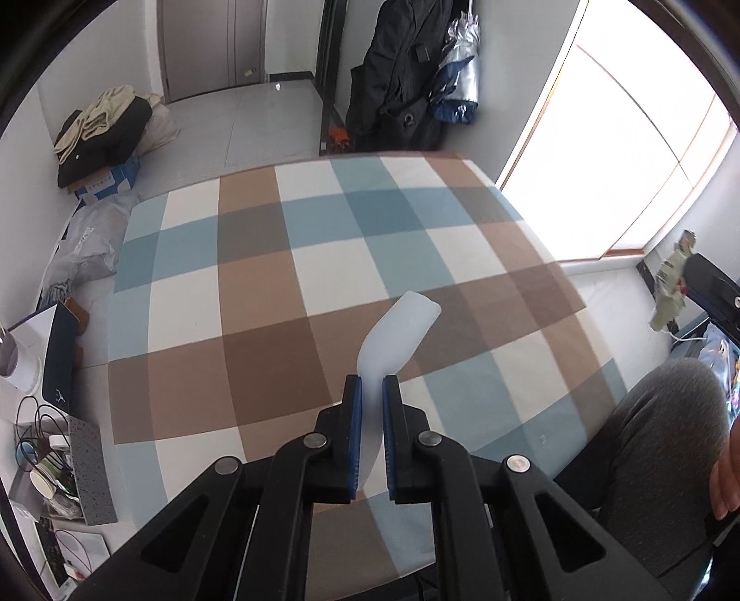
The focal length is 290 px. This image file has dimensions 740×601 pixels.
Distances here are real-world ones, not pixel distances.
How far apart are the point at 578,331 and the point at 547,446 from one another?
0.128m

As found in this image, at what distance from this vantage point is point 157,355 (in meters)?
0.164

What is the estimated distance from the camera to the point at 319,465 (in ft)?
0.237

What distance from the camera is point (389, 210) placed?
0.268m

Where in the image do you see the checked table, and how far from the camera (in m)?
(258, 296), 0.202 m

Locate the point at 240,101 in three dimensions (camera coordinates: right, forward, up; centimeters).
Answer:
(-85.4, 135.2, 142.7)

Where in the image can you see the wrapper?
(669, 289)

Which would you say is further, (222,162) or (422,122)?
(222,162)

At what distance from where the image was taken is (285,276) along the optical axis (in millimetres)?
214

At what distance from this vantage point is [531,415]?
18.8 cm

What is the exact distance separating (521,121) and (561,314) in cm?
29.7

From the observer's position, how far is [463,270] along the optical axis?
24.6cm

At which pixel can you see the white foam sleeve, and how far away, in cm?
(397, 329), 14.6 cm

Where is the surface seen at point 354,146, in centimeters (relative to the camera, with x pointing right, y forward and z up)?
(-3.0, 53.9, 36.7)

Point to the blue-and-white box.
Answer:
(108, 181)

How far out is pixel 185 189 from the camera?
24.6cm

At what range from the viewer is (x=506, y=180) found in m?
0.403

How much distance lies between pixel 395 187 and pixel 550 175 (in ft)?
1.170

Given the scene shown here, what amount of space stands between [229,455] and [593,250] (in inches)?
44.29

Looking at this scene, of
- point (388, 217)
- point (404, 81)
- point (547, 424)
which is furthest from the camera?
point (404, 81)

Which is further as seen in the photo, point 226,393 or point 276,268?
point 276,268
